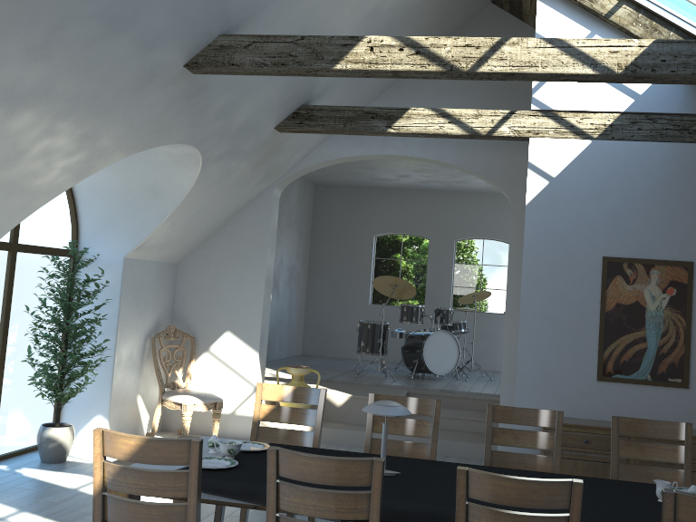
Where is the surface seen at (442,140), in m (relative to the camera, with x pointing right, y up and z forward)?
(1.00, 1.27, 8.38)

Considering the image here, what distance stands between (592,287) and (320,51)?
3119 mm

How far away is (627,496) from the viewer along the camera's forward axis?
388cm

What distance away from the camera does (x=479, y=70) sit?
5.08m

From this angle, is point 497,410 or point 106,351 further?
point 106,351

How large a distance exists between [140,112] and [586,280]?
3.84m

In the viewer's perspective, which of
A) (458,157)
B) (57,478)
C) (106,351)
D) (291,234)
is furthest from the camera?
(291,234)

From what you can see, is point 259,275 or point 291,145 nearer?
point 291,145

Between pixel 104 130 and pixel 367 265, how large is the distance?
8438 millimetres

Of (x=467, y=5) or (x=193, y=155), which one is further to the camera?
(x=467, y=5)

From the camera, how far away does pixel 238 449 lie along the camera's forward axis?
418cm

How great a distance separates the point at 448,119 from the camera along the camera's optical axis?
23.3 feet

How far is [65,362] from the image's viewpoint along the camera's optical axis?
7180 mm

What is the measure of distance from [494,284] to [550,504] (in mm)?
10567

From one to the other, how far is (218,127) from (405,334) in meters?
6.00

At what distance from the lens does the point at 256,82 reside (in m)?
6.45

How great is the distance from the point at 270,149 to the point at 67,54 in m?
3.31

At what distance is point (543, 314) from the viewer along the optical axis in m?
6.82

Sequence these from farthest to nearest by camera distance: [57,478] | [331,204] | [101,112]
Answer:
[331,204], [57,478], [101,112]

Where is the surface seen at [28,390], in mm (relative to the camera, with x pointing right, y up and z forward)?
(-2853, -1151, 7419)

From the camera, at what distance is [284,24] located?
19.5ft

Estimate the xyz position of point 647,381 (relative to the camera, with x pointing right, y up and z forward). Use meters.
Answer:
(2.48, -1.00, 6.59)

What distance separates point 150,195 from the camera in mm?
7605
